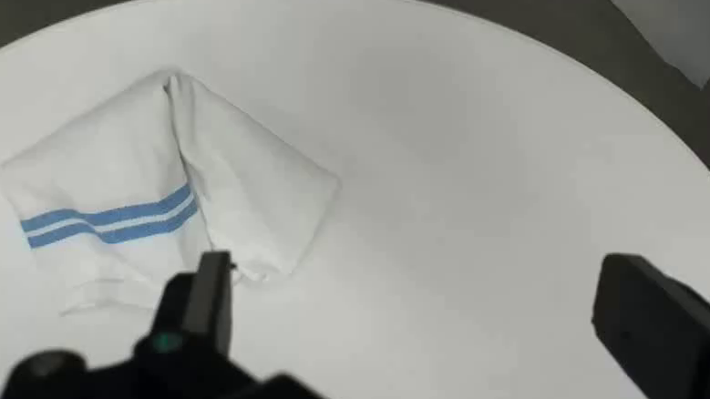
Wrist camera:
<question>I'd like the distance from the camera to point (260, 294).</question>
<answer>roughly 536 millimetres</answer>
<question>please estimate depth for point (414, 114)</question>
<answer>roughly 484 millimetres</answer>
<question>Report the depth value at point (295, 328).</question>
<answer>roughly 550 millimetres</answer>
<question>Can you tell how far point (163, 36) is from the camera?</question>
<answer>roughly 448 millimetres</answer>
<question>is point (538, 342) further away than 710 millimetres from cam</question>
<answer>no</answer>
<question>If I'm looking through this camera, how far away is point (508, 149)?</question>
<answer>roughly 500 millimetres</answer>
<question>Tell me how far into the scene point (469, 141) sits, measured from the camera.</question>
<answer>roughly 495 millimetres</answer>
